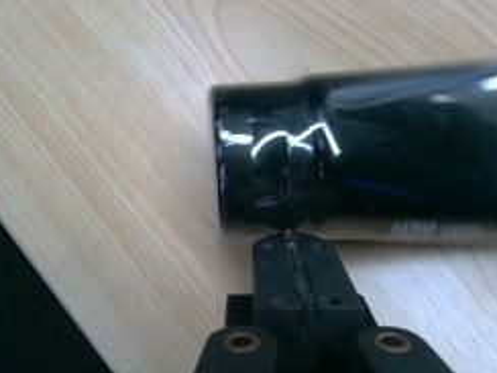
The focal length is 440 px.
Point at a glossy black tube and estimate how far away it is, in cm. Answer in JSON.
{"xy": [461, 149], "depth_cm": 10.7}
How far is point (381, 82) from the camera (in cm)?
10.9
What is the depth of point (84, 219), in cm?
13.7
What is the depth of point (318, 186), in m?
0.100
